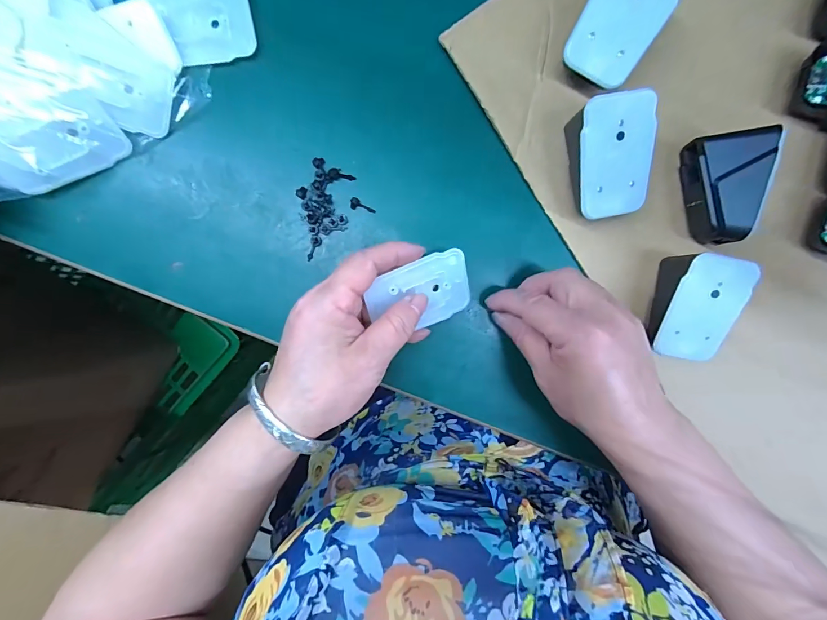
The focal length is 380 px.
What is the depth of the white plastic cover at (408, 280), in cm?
24.5
